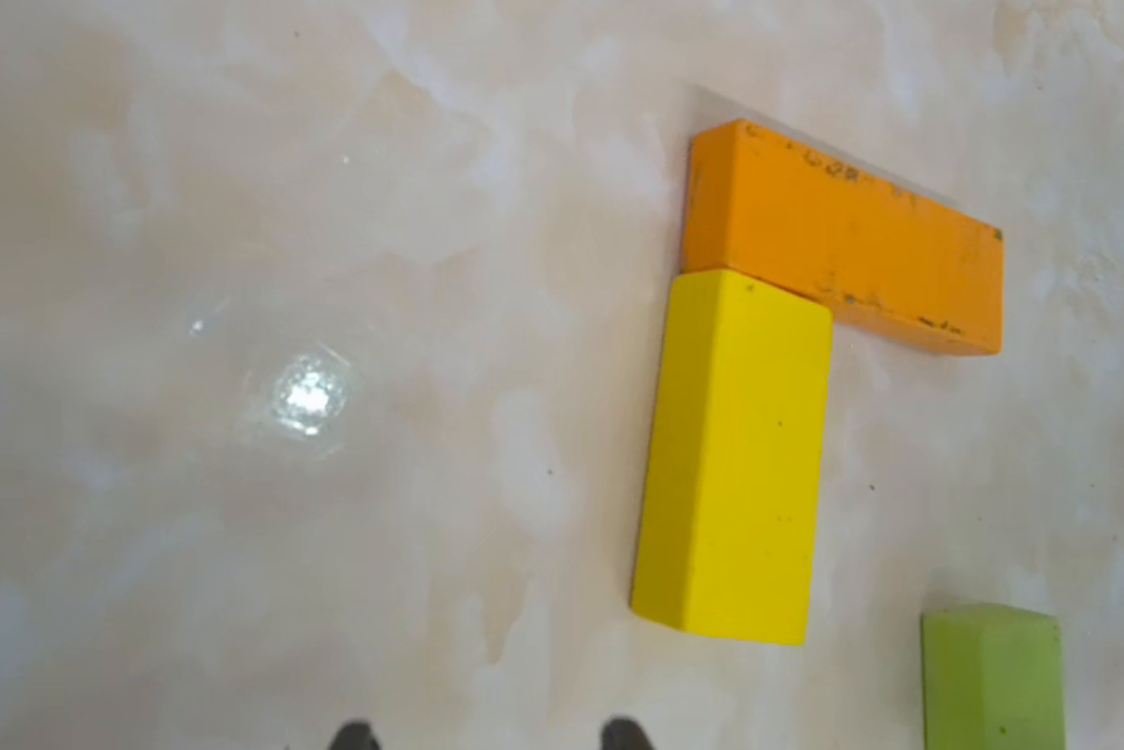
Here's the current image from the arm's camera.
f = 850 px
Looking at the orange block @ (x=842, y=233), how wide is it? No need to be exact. about 3 cm
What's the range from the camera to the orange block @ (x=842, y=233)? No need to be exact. about 17 cm
